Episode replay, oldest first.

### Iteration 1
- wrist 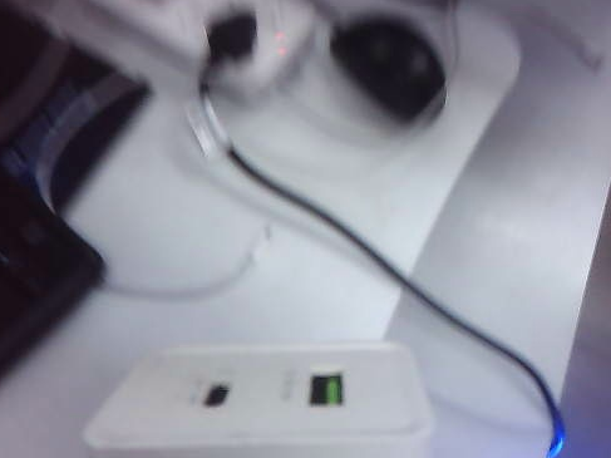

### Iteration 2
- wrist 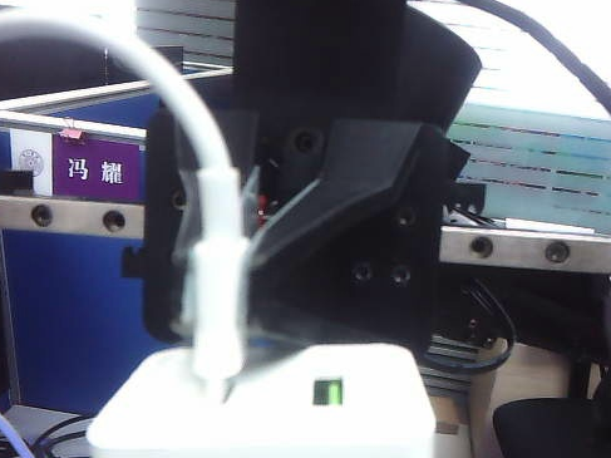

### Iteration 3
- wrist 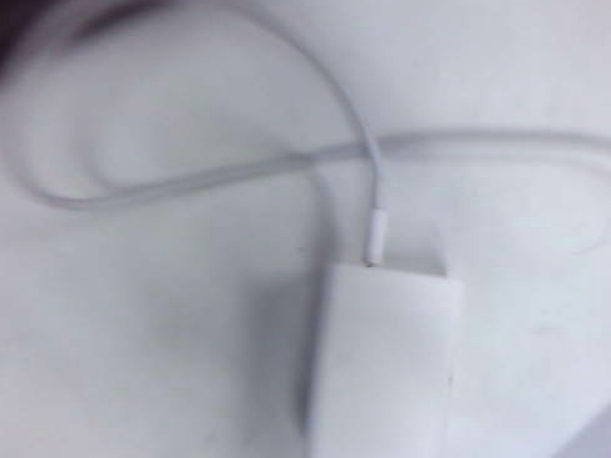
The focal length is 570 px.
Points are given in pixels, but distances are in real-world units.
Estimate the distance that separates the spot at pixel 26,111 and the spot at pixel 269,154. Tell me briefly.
They're about 86 mm apart.
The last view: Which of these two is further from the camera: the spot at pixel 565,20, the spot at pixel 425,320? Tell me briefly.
The spot at pixel 565,20, I'd say.
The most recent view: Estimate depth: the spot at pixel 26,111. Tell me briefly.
Somewhere near 209 mm.
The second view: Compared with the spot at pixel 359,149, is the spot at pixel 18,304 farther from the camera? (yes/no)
yes
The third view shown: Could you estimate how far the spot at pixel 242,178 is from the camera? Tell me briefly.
It's roughly 205 mm from the lens.
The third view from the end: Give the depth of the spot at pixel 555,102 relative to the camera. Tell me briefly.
Roughly 530 mm.
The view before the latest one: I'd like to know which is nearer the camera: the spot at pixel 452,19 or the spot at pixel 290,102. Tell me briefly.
The spot at pixel 290,102, by the look of it.
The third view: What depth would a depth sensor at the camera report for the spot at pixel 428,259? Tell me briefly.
Approximately 201 mm.
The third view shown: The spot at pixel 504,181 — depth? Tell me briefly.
I'd say 200 mm.
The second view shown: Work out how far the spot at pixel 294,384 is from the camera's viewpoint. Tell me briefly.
About 83 mm.
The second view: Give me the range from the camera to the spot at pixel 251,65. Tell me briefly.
166 mm or so.
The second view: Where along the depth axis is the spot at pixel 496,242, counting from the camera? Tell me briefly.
Somewhere near 164 mm.
